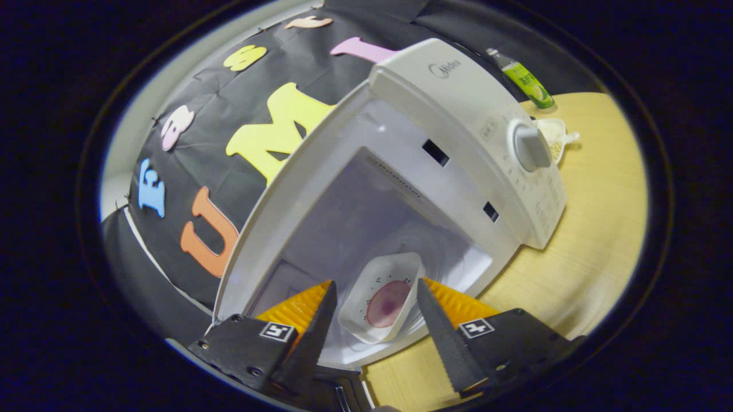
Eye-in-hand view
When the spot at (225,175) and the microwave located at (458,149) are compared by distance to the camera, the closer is the microwave located at (458,149).
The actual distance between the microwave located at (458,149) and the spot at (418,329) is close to 20.4 cm.
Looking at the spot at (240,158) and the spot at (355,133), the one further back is the spot at (240,158).
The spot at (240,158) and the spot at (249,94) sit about 28.4 cm from each other.
